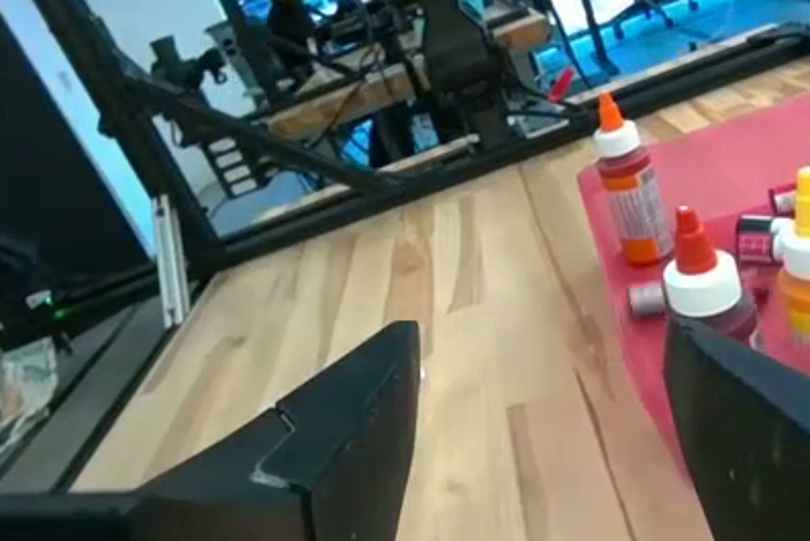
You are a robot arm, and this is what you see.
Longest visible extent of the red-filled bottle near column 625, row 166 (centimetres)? 11.8 cm
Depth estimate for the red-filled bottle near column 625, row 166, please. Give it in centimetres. 42.4 cm
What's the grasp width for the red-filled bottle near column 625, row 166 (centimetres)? 3.3 cm
